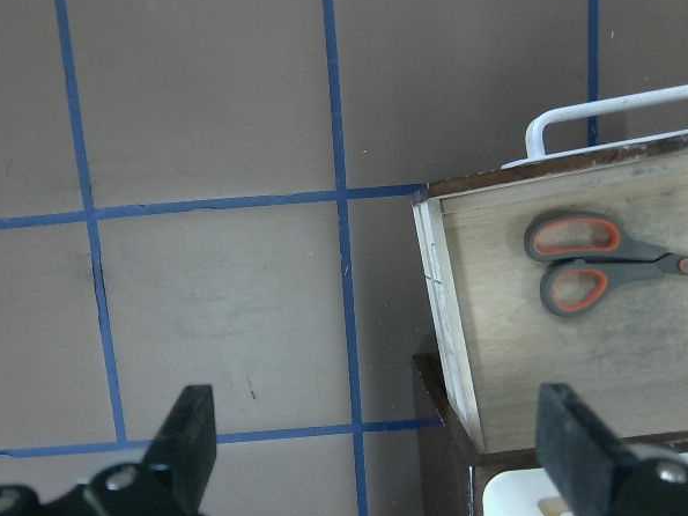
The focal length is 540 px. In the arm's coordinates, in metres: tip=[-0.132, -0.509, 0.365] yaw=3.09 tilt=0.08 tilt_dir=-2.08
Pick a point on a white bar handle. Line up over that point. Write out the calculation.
White bar handle: at (667, 95)
Spot straight below the gripper: (344, 247)
Error right in the image: about 0.219 m
Error up in the image: about 0.117 m
Image right, in the arm's axes = (cos(yaw), sin(yaw)) = (cos(3.09), sin(3.09)) = (-0.999, 0.052)
Image up, in the arm's axes = (-sin(yaw), cos(yaw)) = (-0.052, -0.999)
Move = error right * image right + error up * image up = 0.219 * (-0.999, 0.052) + 0.117 * (-0.052, -0.999) = (-0.225, -0.105) m
Target = tip + move = (-0.132, -0.509) + (-0.225, -0.105) = (-0.357, -0.614) m
Distance to move = sqrt((-0.225)^2 + (-0.105)^2) = 0.248 m
Lined up to begin with (within 0.02 m)? 0.248 >= 0.02, so no
